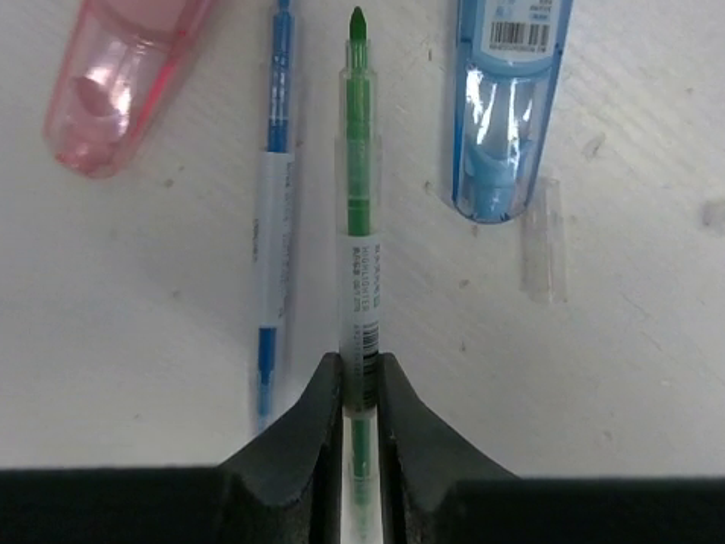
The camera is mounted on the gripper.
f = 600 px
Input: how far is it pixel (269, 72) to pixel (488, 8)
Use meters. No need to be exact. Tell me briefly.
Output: distance from pixel (269, 72) to pixel (488, 8) is roughly 0.05 meters
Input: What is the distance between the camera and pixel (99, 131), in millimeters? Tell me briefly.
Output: From the viewpoint of this photo, pixel (99, 131) is 147 millimeters away.
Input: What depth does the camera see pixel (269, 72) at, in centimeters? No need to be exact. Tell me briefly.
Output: The distance from the camera to pixel (269, 72) is 15 centimeters.
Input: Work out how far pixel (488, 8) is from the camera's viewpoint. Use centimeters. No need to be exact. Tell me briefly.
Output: In this image, the depth of pixel (488, 8) is roughly 13 centimeters.
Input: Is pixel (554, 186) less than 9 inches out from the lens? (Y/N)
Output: Y
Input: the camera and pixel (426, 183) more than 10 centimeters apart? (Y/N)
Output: Y
